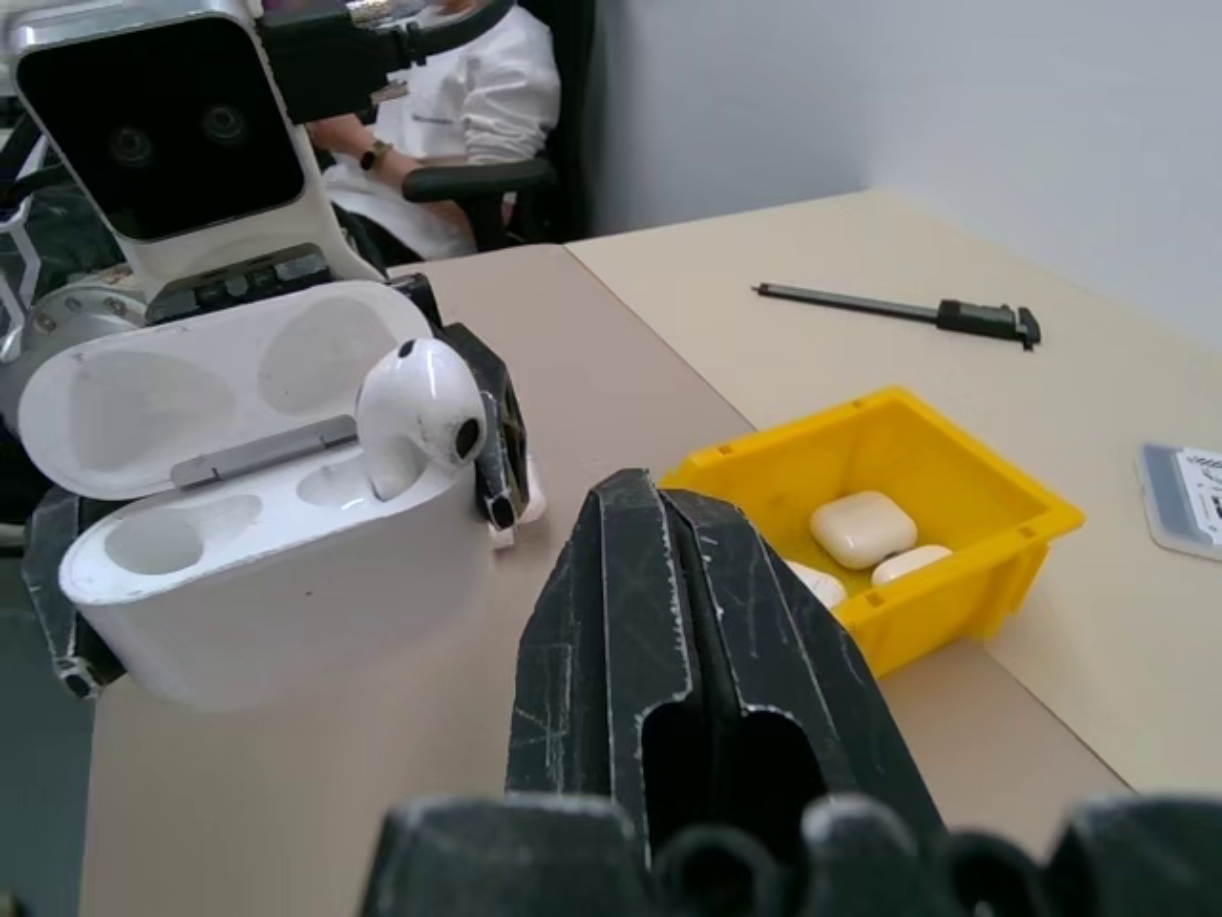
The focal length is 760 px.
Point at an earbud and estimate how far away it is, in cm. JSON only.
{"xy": [417, 400], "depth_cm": 9.9}
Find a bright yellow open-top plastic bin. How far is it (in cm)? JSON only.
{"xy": [888, 444], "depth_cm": 40.0}
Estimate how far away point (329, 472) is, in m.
0.111
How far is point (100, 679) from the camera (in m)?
0.100
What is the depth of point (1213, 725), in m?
0.328
